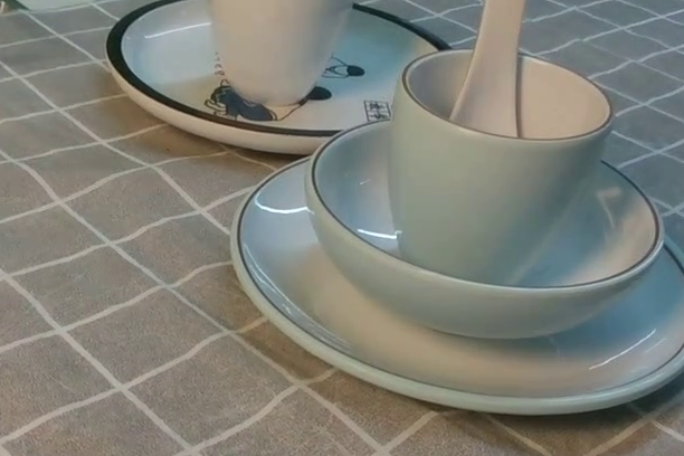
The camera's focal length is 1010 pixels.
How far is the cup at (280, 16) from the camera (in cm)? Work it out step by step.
Real size ≈ 6.6 cm
Edges: (211, 16), (348, 16)
Size in the image = 348 - 211 = 137 px
Depth = focal length * real size / size in the image = 1010 * 6.6 / 137 = 48.7 cm
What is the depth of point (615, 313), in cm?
38.6
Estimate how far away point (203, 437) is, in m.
0.328
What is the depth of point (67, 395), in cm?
33.8
